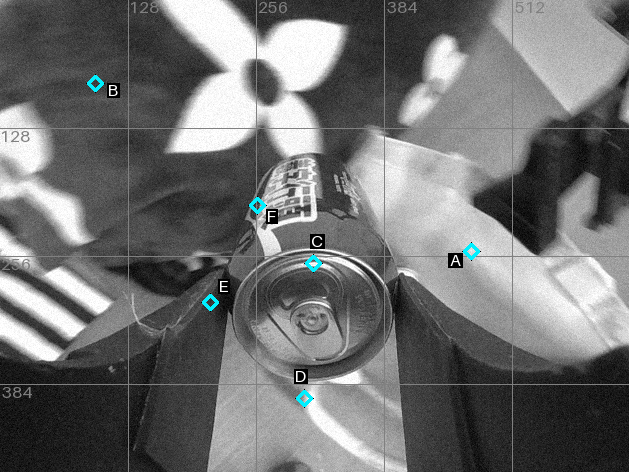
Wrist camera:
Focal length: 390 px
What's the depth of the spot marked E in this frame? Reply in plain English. 116 mm from the camera.
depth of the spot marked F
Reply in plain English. Somewhere near 147 mm.
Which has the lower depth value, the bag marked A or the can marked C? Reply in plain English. That's the can.
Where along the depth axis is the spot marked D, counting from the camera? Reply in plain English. 495 mm.
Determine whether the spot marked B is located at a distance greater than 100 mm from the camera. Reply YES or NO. YES
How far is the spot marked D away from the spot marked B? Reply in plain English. Roughly 420 mm in a straight line.
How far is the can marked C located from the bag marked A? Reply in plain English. Roughly 341 mm in a straight line.
